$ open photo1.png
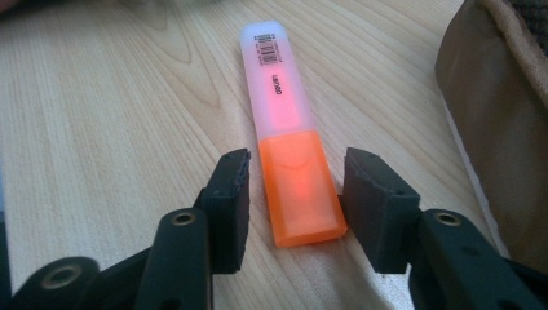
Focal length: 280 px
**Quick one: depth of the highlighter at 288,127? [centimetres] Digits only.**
11.2

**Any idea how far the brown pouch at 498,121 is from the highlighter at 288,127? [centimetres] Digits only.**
7.5

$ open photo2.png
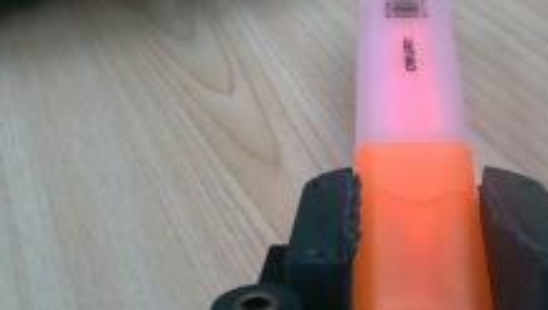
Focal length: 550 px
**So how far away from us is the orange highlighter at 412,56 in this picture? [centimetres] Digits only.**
12.4

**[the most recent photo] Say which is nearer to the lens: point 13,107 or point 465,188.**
point 465,188

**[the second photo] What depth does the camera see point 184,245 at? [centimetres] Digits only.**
16.2

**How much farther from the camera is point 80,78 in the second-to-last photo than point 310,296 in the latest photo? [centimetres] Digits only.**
8.3

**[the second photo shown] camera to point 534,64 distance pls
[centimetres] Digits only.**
17.0

